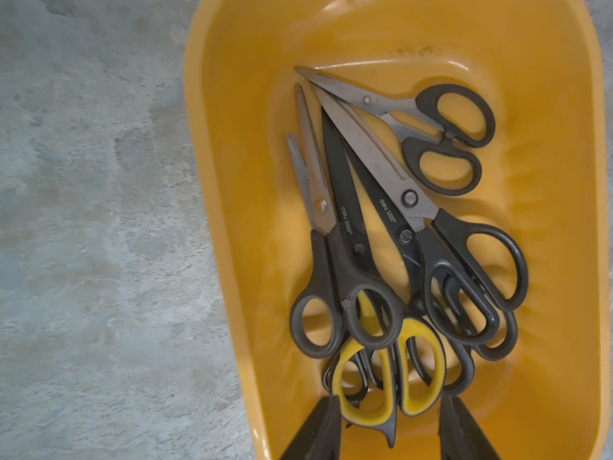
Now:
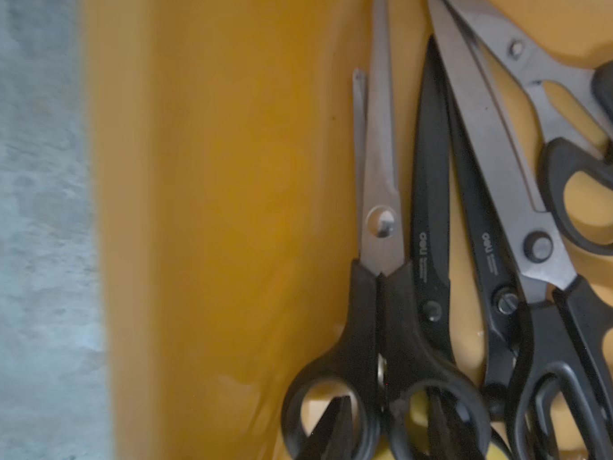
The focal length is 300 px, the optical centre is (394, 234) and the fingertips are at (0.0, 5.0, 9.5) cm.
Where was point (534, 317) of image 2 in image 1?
[418, 237]
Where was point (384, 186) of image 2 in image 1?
[319, 187]
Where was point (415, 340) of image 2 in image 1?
[348, 264]
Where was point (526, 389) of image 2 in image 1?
[425, 283]
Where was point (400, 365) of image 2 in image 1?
[343, 280]
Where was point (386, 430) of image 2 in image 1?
[345, 320]
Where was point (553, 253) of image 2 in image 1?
[418, 199]
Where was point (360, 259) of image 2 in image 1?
[314, 229]
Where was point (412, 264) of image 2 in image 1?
[340, 224]
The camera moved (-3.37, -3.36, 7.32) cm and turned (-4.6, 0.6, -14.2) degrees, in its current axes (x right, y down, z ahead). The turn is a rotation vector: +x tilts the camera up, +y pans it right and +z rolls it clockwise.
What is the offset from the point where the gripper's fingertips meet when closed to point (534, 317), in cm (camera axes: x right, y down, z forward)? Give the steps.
In image 1: (418, 237)
Lens distortion: small
With the camera's turn undone = (418, 237) rotated by (4.6, -0.6, 14.2) degrees = (416, 219)
Parallax in x = 416 − 534 = -118 px
Pixels from centre = 416 − 394 = 22 px
Depth = (focal length × move right − pixels from centre × move ahead) ÷ parallax = (300 × (-3.37) − 22 × 7.32) ÷ (-118) = (-1011 − 161.04) ÷ (-118) = -1172.04 ÷ (-118) = 9.9 cm
Right of the camera = (x − centre x) × depth ÷ focal length = (534 − 394) × 9.9 ÷ 300 = 4.6 cm
Down from the camera = (y − centre y) × depth ÷ focal length = (317 − 234) × 9.9 ÷ 300 = 2.7 cm
From the fingertips = (right, down, depth) − fingertips = (4.6, 2.7, 9.9) − (0.0, 5.0, 9.5) = (4.6, -2.3, 0.4) cm
Would closing now pinch that exact spot? no
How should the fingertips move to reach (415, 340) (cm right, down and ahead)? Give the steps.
In image 1: (348, 264)
Lens distortion: small
With the camera's turn undone = (348, 264) rotated by (4.6, -0.6, 14.2) degrees = (342, 228)
Parallax in y = 228 − 340 = -112 px
Pixels from centre = 228 − 234 = -6 px
Depth = (focal length × move down − pixels from centre × move ahead) ÷ parallax = (300 × (-3.36) − (-6) × 7.32) ÷ (-112) = (-1008 − (-43.92)) ÷ (-112) = -964.08 ÷ (-112) = 8.6 cm
Right of the camera ≈ 0.6 cm
Down from the camera ≈ 2.8 cm
From the fingertips = (right, down, depth) − fingertips = (0.6, 2.8, 8.6) − (0.0, 5.0, 9.5) = (0.6, -2.2, -0.9) cm
Would closing now pinch that exact spot? no
